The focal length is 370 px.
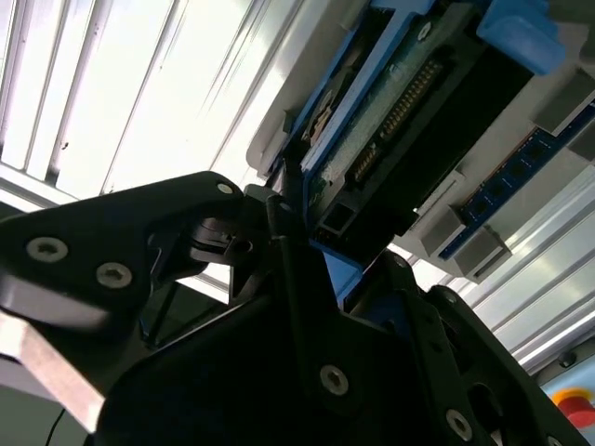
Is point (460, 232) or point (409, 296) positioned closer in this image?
point (409, 296)

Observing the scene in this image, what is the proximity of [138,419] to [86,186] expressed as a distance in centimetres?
27.5

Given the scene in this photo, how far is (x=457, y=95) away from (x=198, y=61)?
186 mm

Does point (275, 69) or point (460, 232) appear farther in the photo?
point (460, 232)

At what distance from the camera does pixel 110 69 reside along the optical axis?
9.37 inches

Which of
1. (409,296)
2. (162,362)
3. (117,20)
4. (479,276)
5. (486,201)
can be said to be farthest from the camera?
(479,276)

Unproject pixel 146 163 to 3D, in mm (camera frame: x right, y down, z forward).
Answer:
(-111, -42, 273)

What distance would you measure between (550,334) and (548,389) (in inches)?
2.06

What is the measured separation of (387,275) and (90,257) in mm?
83

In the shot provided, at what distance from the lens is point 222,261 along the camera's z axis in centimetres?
10.8

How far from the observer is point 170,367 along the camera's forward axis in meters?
0.06

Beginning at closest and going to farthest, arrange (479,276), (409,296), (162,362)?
(162,362) → (409,296) → (479,276)

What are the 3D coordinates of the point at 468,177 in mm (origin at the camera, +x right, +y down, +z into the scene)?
(121, -31, 258)

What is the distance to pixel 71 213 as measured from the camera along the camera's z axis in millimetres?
76

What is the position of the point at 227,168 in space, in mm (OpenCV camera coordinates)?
(-51, -39, 273)

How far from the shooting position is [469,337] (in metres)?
0.11

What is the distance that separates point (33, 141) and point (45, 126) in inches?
0.67

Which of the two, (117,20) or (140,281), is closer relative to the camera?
(140,281)

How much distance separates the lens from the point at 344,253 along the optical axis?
0.12 metres

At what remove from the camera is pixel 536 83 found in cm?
22.5

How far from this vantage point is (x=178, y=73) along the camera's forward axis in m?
0.24

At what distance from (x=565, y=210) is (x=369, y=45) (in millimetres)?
223

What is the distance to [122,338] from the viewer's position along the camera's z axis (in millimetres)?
67
